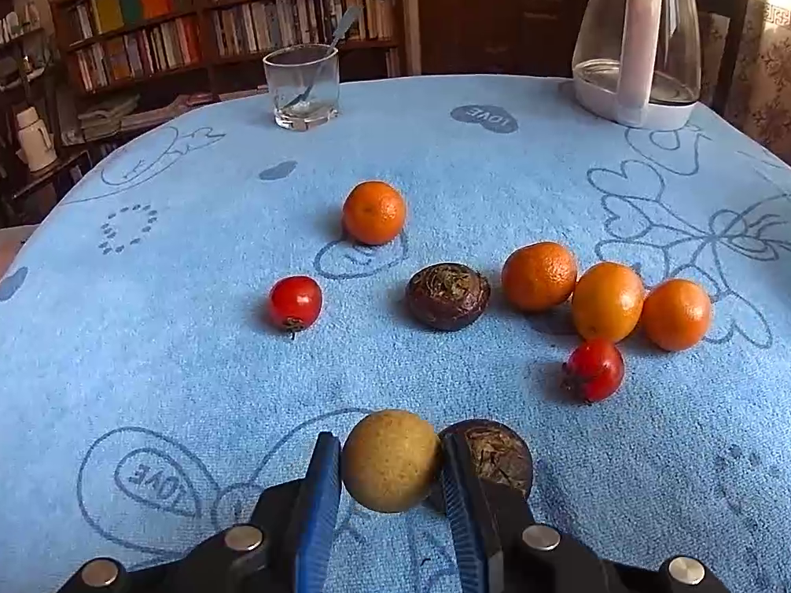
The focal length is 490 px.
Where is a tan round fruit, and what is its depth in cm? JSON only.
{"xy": [389, 462], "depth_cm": 11.0}
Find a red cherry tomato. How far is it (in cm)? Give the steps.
Position in the image: (293, 298)
Edges: (292, 276), (298, 331)
Span in the image = √((298 - 292)² + (331 - 276)²) = 55 px
True span ≈ 2.8 cm
Distance from the camera = focal length × true span / span in the image = 490 × 2.8 / 55 = 24.9 cm
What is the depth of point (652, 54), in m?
0.35
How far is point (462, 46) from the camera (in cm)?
179.9
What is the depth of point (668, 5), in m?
0.36
